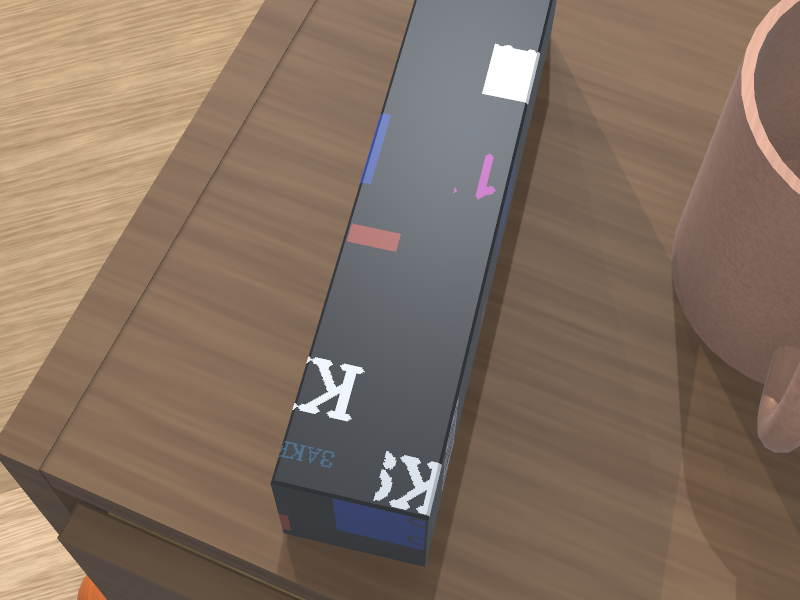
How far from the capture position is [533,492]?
360 millimetres

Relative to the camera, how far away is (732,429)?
368 millimetres

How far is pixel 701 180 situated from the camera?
0.354m

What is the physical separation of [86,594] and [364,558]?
0.585 metres

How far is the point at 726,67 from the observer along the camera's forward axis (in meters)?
0.423

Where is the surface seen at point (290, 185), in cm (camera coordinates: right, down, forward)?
(-3.4, -3.5, 40.3)

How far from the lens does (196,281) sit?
38.8 centimetres

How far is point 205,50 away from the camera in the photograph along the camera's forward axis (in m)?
2.205

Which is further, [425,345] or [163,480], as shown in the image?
[163,480]

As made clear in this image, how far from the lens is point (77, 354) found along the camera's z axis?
0.377 metres

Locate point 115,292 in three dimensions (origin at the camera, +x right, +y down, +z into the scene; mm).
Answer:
(-83, -2, 386)

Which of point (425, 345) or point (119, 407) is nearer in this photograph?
point (425, 345)

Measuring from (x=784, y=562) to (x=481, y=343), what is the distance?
10.2 centimetres

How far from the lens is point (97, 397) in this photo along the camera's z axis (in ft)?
1.220

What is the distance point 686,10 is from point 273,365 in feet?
0.598

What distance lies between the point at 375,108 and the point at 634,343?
11.1 cm

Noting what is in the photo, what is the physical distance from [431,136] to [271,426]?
9.2 cm

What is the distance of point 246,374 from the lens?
37.5cm

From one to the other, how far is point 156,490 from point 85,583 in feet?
1.871

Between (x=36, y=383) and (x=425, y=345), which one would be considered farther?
(x=36, y=383)

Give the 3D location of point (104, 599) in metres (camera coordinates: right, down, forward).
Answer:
(-0.197, 0.200, 0.878)
